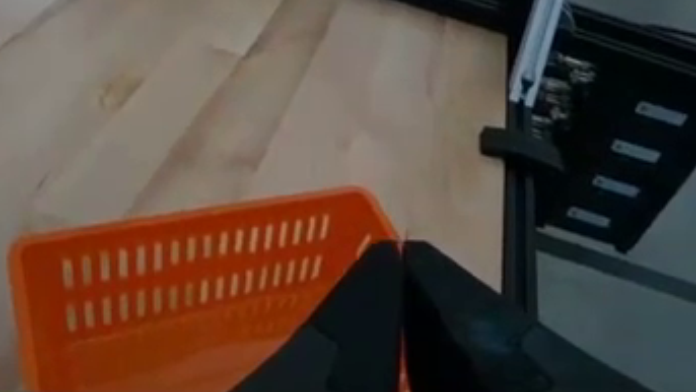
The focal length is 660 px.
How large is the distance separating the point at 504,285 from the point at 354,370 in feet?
1.059

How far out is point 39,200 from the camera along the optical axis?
337 mm

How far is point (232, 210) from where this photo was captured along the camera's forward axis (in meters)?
0.282

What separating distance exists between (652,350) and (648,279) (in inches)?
9.86

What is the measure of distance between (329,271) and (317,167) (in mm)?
97

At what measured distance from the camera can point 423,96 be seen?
0.495 m

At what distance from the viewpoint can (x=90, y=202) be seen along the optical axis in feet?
1.129

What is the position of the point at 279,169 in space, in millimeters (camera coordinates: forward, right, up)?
(398, -42, 16)

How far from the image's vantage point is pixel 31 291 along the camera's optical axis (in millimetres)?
248

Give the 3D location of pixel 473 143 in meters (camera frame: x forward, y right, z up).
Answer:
(0.466, 0.089, 0.038)

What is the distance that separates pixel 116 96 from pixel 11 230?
0.400ft

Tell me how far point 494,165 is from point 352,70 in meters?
0.131

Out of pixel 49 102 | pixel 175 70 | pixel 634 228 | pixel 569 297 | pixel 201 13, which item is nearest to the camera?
pixel 49 102

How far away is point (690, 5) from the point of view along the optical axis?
3349mm

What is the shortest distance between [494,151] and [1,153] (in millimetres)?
307

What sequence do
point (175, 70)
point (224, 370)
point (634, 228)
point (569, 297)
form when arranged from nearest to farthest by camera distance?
point (224, 370)
point (175, 70)
point (634, 228)
point (569, 297)

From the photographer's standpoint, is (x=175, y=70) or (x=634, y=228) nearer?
(x=175, y=70)

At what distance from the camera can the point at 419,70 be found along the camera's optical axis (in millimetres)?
522

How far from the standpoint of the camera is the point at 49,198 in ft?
1.116

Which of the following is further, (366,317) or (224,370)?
(224,370)

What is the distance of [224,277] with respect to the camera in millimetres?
301

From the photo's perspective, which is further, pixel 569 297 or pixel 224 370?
pixel 569 297

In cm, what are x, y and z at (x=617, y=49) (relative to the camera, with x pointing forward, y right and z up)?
(59.1, 24.6, 13.3)
